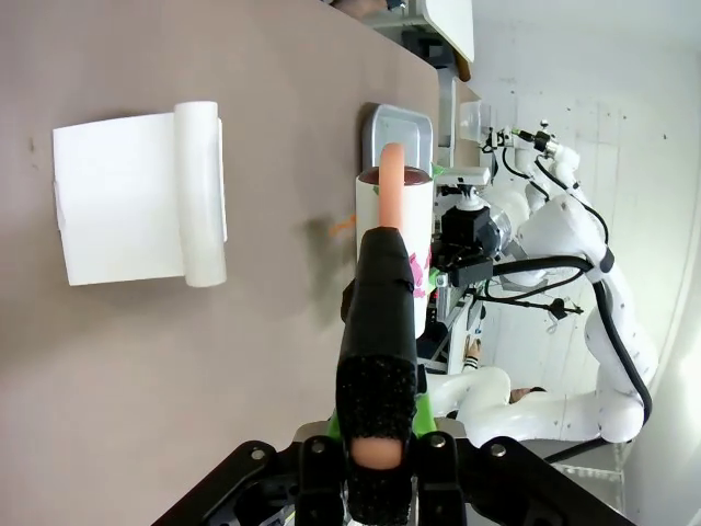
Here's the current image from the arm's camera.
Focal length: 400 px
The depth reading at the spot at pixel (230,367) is 38.2 cm.
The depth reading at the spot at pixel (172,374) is 31.3 cm.
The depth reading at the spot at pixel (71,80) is 19.2 cm.
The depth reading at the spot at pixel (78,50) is 18.9 cm.
